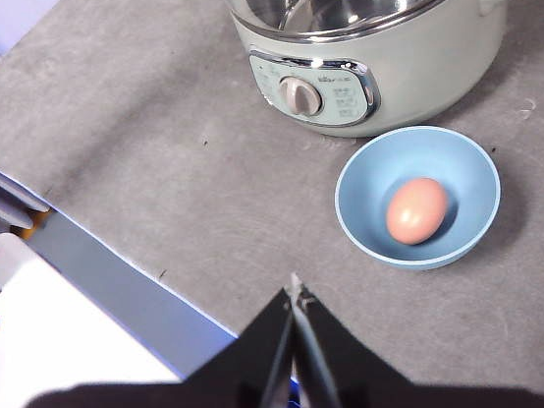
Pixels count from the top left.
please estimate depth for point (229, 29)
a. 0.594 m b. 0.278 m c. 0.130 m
a
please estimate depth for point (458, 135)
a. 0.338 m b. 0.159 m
a
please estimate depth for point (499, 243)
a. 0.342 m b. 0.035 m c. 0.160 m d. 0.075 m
a
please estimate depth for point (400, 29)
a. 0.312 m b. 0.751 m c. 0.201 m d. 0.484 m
a
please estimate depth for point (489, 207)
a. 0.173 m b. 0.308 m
b
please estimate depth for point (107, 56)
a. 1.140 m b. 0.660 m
b
